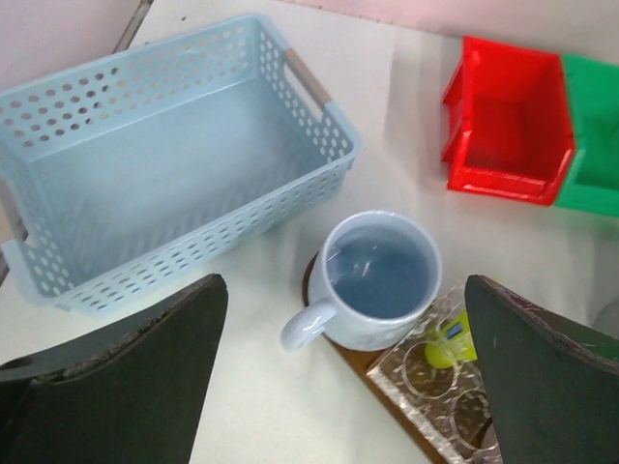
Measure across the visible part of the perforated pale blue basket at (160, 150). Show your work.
True size ≈ 21.8 cm
Edges: (125, 53), (205, 260)
Size in the image = √((205 − 125)² + (260 − 53)²) = 222 px
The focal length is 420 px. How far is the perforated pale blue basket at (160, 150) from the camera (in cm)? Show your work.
Distance = focal length × true size ÷ size in the image = 420 × 21.8 ÷ 222 = 41.2 cm
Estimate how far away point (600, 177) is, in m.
0.517
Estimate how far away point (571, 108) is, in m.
0.453
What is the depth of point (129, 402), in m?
0.084
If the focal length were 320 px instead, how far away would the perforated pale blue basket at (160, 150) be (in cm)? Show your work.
Distance = focal length × true size ÷ size in the image = 320 × 21.8 ÷ 222 = 31.4 cm
